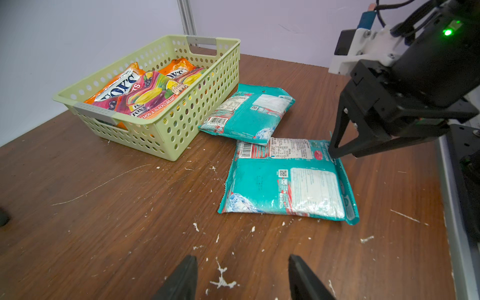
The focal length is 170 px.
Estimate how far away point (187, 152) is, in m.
0.292
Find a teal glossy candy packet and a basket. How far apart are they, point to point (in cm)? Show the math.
Teal glossy candy packet: pixel (285, 177), depth ~ 22.2 cm
Basket: pixel (162, 135), depth ~ 23.6 cm
Gap across the image ~ 17.7 cm
Depth gap = 23.6 - 22.2 = 1.4 cm
Distance = sqrt(gap across the image**2 + depth gap**2) = sqrt(17.7**2 + 1.4**2) = 17.8 cm
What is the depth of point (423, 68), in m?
0.128
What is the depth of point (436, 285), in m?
0.163
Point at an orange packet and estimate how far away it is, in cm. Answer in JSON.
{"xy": [180, 66], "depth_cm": 45.0}
